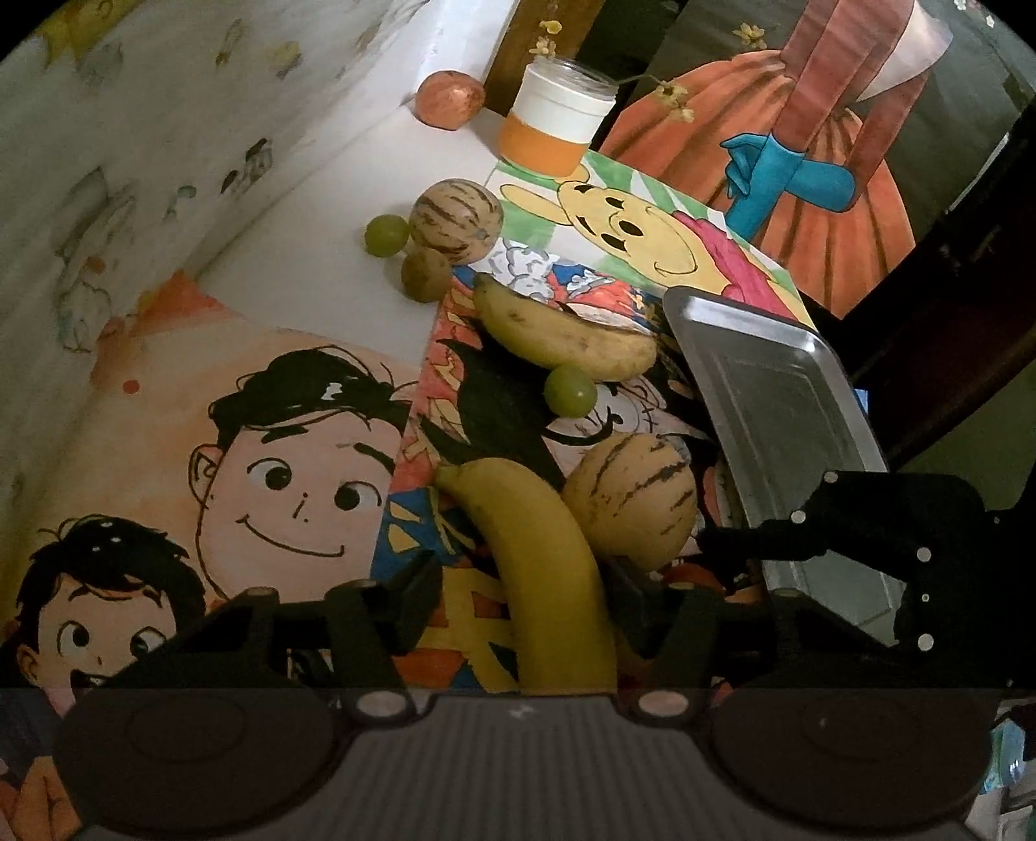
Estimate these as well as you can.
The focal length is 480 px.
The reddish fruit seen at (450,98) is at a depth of 337mm.
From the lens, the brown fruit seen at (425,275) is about 221mm away.
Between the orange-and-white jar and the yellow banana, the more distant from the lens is the orange-and-white jar.
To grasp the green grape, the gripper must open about 26mm.
